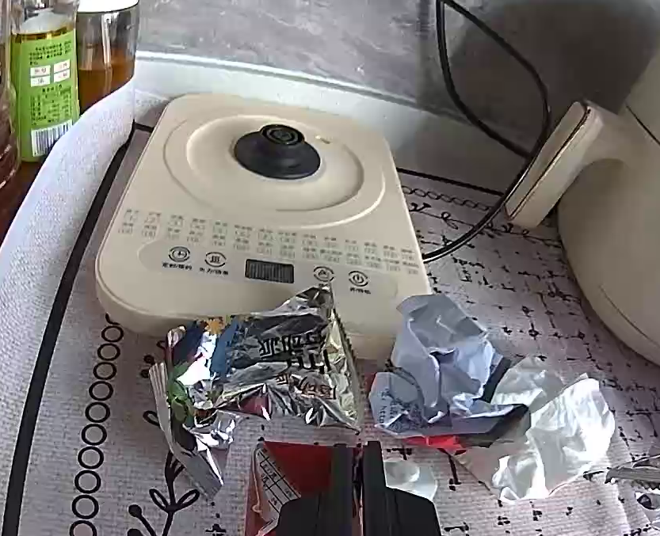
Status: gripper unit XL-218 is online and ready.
What's the straight distance from the red wrapper at x=289, y=471 over to the spot at pixel x=372, y=376? Answer in centimetres. No need to be exact.
11 cm
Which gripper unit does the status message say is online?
The status message says unit XL-218 is online.
Given the spot at pixel x=594, y=196 and the red wrapper at x=289, y=471, return the one farther from the camera.
the spot at pixel x=594, y=196
I need the actual distance from the spot at pixel x=337, y=377 to the spot at pixel x=604, y=363, not the on-screen one. Answer in centimetres. No need to be exact.
22 cm
The spot at pixel x=16, y=467 or the spot at pixel x=372, y=376, which one's closer?
the spot at pixel x=16, y=467
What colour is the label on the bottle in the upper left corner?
The label is mostly green.
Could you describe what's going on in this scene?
A cream-coloured appliance base with printed buttons and a dark round connector sits on a patterned cloth, with crumpled wrappers and tissue scattered in front of it. Bottles stand at the upper left, and part of a large container with a handle is visible on the right. The dark tips of a gripper reach in from the bottom edge.
